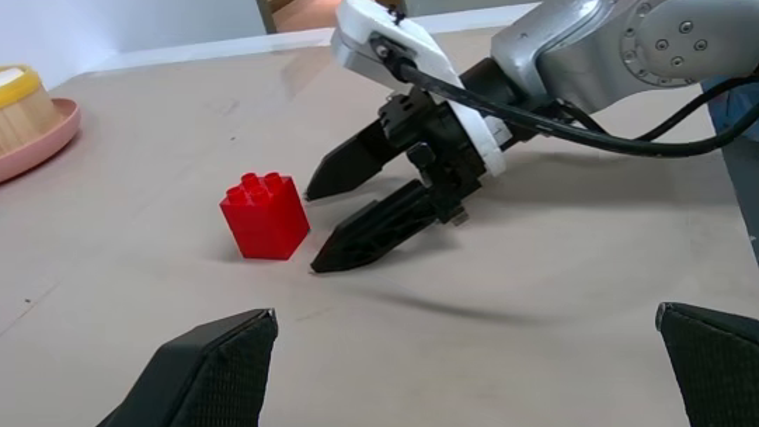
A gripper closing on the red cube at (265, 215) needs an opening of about 4.3cm.
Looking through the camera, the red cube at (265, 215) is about 30.3cm away.
